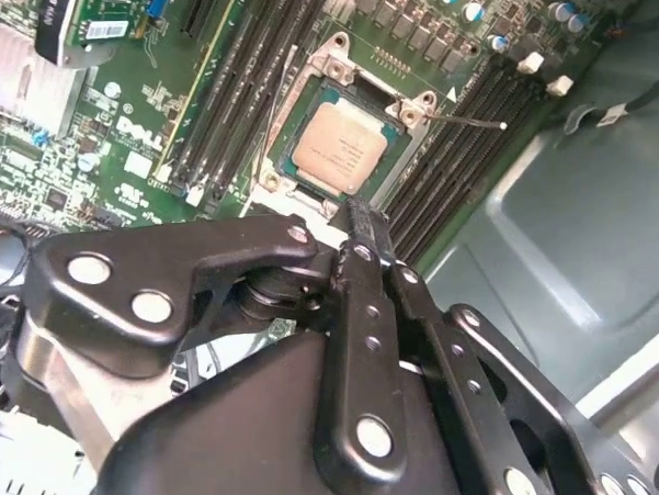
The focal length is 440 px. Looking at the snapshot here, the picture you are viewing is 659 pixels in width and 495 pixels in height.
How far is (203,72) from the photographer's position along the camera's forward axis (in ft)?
0.672

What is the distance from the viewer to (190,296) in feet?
0.246

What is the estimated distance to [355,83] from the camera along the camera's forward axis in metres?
0.233

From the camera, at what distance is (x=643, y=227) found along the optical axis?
0.163 metres

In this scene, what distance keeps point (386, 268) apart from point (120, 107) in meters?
0.191

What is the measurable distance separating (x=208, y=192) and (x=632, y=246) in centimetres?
20.6

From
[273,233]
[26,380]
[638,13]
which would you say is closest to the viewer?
[26,380]

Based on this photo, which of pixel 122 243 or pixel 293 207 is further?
pixel 293 207

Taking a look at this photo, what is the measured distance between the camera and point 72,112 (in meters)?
0.238

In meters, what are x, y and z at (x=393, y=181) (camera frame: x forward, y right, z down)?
(0.259, 0.038, -0.039)

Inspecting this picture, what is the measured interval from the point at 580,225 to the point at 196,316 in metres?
0.173

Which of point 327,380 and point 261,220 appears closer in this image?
point 327,380

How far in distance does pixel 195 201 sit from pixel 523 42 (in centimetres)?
19.3

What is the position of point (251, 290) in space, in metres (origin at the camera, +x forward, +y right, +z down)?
(0.109, -0.019, 0.011)

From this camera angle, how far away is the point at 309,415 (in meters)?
0.068

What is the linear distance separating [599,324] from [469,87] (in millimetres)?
141

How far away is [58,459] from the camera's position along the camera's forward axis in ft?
0.827

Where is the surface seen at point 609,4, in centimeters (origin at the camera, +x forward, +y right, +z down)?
(21.8, 14.2, -12.3)

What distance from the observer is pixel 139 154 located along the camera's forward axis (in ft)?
0.827

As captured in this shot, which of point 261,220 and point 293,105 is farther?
point 293,105

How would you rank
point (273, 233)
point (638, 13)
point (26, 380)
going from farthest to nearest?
1. point (638, 13)
2. point (273, 233)
3. point (26, 380)

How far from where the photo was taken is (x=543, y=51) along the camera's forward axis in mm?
222

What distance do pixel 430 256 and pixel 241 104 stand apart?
0.487 ft
